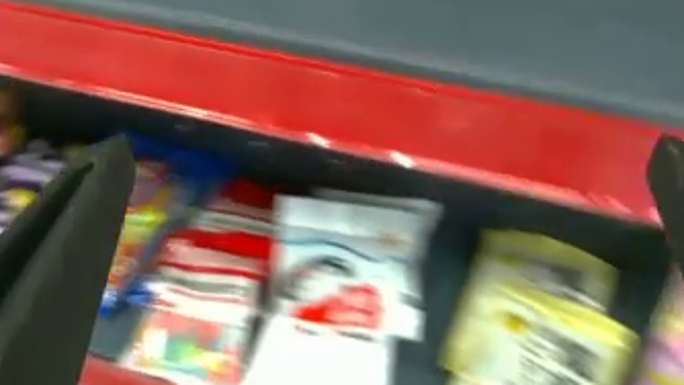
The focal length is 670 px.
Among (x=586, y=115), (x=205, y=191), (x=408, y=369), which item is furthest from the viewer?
(x=205, y=191)

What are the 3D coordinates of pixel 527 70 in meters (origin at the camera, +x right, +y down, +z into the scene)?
(0.083, -0.054, 0.300)

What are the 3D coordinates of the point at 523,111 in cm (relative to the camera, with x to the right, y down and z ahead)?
(7.8, -3.5, 29.0)

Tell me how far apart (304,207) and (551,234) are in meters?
0.28

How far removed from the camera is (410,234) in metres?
0.72

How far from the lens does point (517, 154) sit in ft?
0.97

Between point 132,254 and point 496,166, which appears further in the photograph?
point 132,254

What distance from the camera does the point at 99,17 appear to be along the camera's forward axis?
1.151 ft

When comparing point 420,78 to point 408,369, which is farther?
point 408,369

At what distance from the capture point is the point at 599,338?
662mm

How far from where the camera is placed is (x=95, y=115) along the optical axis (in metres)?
0.88

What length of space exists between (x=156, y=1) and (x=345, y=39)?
0.11 metres

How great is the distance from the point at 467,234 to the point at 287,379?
274mm

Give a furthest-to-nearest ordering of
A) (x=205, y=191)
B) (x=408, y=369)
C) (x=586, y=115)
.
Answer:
1. (x=205, y=191)
2. (x=408, y=369)
3. (x=586, y=115)

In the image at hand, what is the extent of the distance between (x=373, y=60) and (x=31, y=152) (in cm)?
71.4

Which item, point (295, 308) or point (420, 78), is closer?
point (420, 78)

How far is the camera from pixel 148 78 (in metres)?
0.35

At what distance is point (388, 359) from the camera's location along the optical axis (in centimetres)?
65.1

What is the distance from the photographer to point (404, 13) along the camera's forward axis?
13.48 inches

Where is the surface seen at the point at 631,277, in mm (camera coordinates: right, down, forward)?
(320, 94, 748)

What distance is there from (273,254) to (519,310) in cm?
25.7

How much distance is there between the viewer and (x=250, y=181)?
0.85 meters

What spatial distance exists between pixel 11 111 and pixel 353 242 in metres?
0.56
